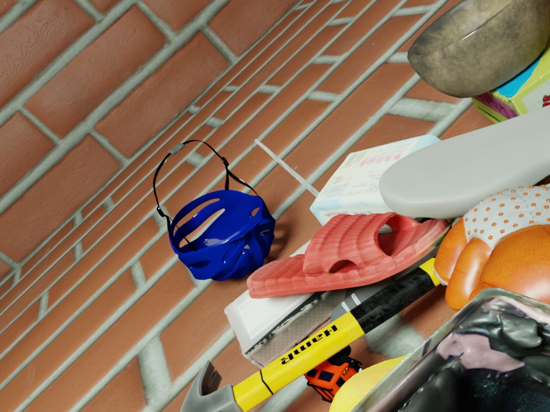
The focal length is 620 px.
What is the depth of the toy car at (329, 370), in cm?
61.7
